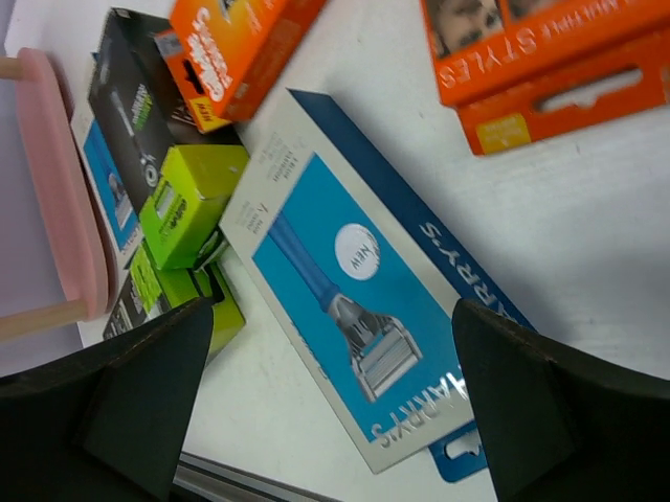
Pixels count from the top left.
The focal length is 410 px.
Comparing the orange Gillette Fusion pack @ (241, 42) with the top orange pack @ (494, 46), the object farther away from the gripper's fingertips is the orange Gillette Fusion pack.
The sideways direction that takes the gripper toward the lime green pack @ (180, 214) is left.
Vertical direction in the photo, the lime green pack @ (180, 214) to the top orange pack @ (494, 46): up.
